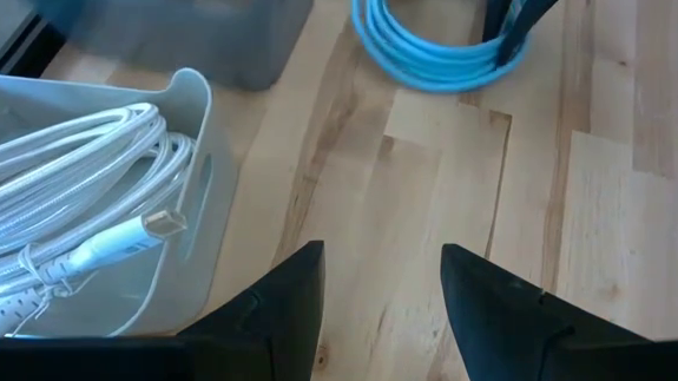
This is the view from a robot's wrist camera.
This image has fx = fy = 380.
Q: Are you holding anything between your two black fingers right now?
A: No, there is nothing between your fingers.
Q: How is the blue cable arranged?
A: Coiled into a loop
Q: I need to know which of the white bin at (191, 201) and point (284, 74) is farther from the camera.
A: point (284, 74)
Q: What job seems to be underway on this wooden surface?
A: It looks like coiled cables are being sorted into bins.
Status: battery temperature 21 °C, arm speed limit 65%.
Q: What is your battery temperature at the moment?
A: 21 °C
